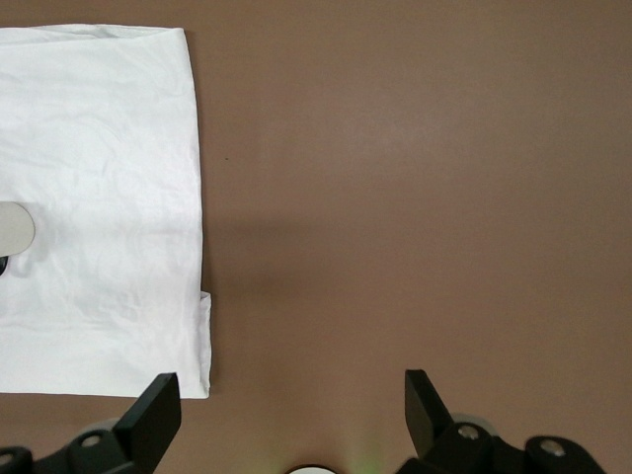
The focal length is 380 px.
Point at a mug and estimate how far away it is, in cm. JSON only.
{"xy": [12, 230], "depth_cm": 56.7}
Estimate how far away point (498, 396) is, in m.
0.658
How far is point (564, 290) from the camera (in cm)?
62.4
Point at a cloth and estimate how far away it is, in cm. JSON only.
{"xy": [109, 197], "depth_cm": 61.2}
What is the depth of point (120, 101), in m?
0.587
